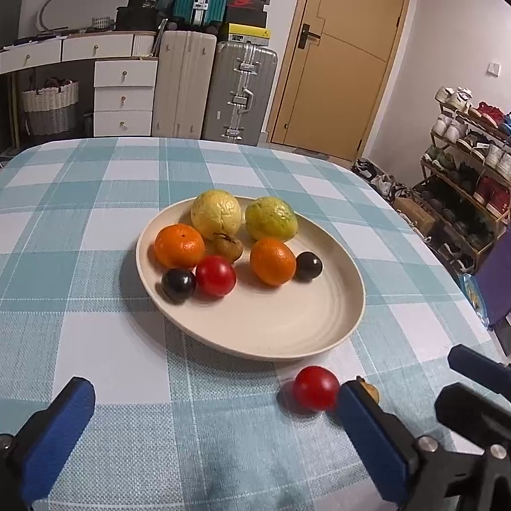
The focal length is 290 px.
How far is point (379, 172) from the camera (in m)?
2.373
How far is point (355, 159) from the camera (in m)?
2.797
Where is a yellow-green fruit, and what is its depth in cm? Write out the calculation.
Location: (216, 212)
Endpoints: (191, 218), (241, 209)
Size in the image = sqrt((241 - 191)^2 + (218 - 209)^2) = 51 px
Actual size ≈ 5.2 cm
Depth = focal length * actual size / size in the image = 290 * 5.2 / 51 = 29.6 cm
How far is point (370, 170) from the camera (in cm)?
231.3
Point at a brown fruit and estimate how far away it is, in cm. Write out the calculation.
Location: (227, 246)
Endpoints: (213, 237), (241, 255)
Size in the image = sqrt((241 - 213)^2 + (255 - 237)^2) = 33 px
Actual size ≈ 3.2 cm
Depth = focal length * actual size / size in the image = 290 * 3.2 / 33 = 28.1 cm
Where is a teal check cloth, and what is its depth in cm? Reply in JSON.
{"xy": [195, 496], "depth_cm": 15.0}
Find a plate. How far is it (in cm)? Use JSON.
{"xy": [295, 321], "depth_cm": 26.1}
